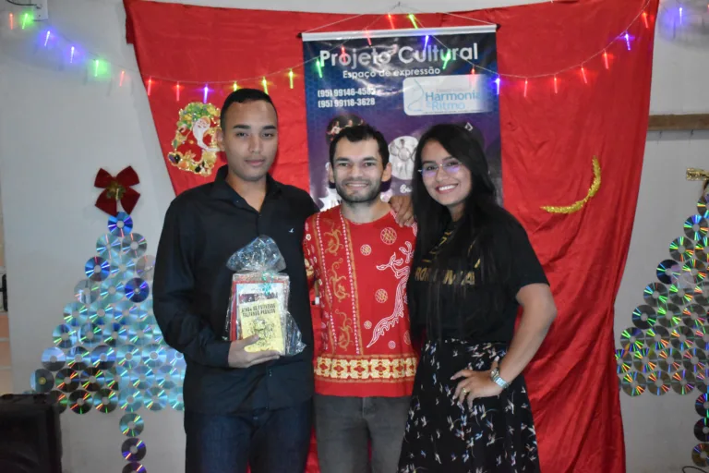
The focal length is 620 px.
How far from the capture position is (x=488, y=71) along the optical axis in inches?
119

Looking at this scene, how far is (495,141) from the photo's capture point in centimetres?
304

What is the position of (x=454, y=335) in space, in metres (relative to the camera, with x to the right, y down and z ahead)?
(0.29, 0.29, 1.81)

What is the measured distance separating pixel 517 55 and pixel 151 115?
5.97 feet

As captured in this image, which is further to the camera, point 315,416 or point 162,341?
point 162,341

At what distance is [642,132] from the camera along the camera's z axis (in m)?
3.03

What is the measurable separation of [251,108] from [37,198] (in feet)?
5.46

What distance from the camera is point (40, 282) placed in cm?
309

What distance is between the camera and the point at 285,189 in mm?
2211

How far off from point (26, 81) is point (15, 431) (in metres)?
1.67

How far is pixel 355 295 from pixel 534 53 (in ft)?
5.83

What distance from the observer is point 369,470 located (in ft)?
6.77

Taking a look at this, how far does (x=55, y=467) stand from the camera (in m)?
2.49

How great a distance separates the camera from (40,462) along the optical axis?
97.0 inches

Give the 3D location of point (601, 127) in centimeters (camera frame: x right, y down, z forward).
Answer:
(121, -54, 304)

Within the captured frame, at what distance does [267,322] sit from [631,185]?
209 cm

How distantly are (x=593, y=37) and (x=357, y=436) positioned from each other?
2.27 meters

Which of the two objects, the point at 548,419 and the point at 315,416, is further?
the point at 548,419

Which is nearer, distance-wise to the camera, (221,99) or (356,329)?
(356,329)

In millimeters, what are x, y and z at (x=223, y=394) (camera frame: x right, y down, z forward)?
(-404, 489, 1917)

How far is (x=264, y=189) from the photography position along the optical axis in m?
2.08
